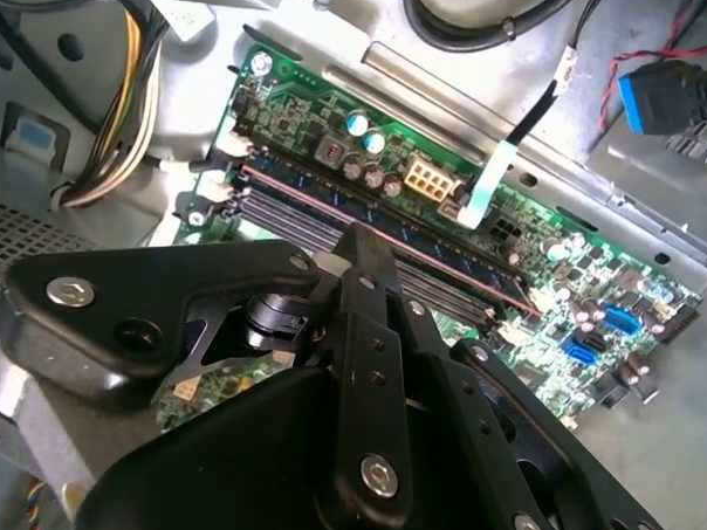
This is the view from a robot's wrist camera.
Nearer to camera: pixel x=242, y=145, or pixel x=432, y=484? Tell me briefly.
It's pixel x=432, y=484.
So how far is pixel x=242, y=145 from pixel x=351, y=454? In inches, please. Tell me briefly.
5.5 inches
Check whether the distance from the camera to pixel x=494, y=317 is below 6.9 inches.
No.
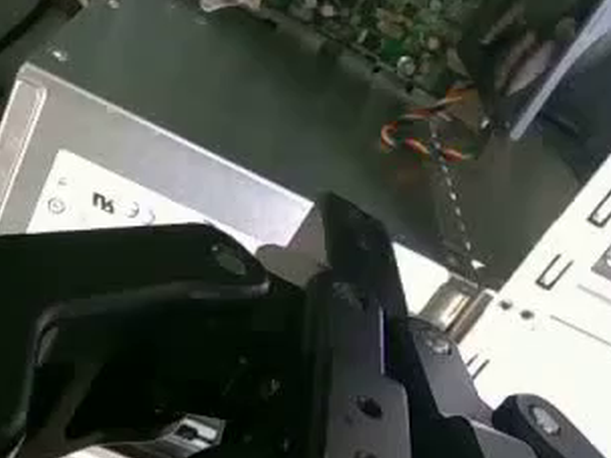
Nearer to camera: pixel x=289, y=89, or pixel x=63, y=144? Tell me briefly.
It's pixel x=63, y=144.
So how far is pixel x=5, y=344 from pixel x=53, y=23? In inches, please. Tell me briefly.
12.0 inches
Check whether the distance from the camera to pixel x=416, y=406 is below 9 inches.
Yes.
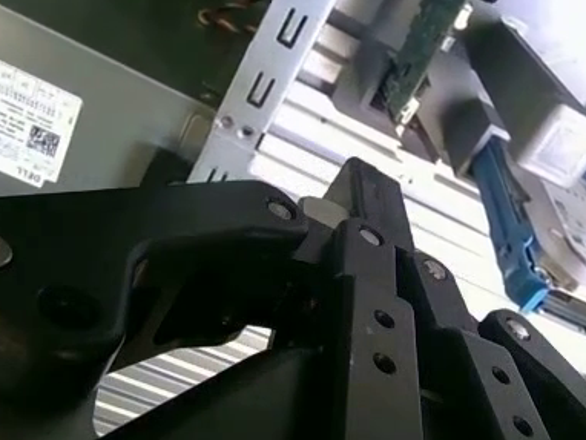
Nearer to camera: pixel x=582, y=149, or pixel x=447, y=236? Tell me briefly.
It's pixel x=582, y=149.
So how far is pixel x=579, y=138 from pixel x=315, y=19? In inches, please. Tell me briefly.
4.4 inches
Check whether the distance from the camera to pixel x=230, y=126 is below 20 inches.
Yes.
